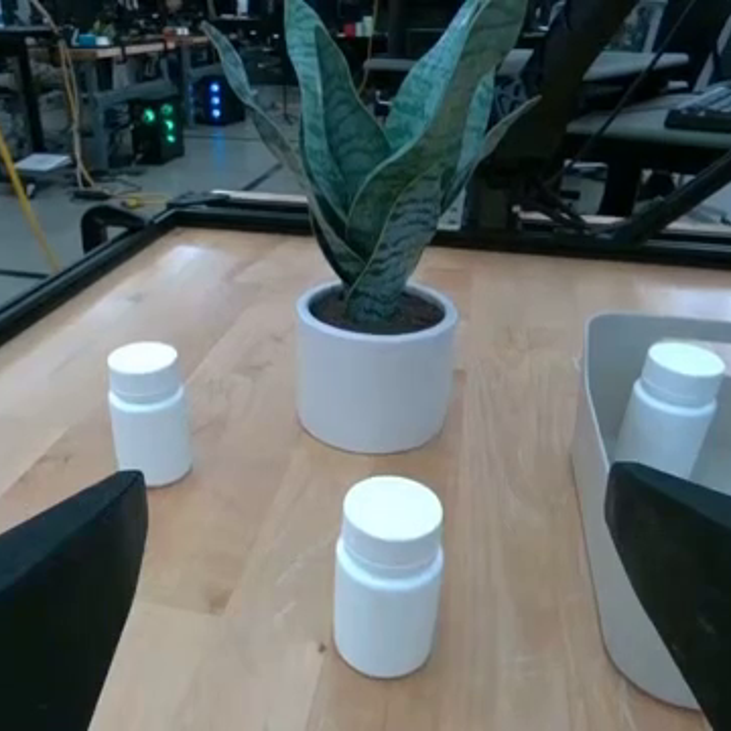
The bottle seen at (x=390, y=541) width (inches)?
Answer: 1.5 inches
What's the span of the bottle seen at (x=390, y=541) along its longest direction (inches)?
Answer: 3.1 inches
